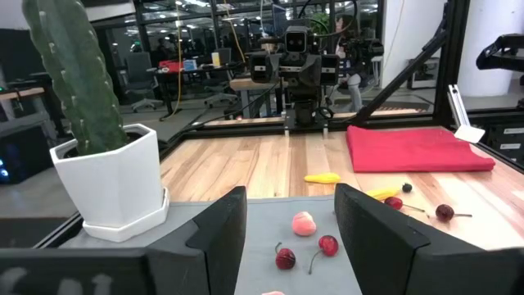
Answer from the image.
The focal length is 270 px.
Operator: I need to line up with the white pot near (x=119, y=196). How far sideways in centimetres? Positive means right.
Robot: -20.9
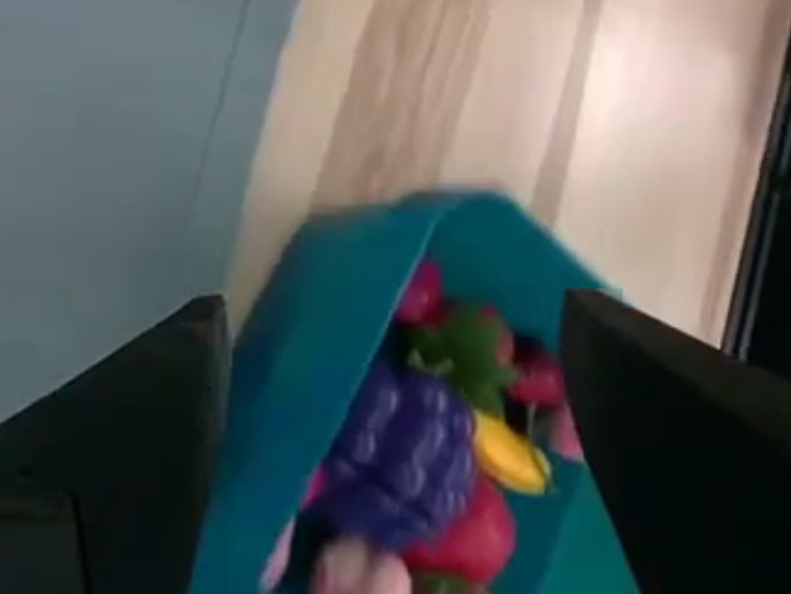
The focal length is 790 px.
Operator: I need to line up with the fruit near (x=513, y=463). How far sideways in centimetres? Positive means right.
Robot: 5.3
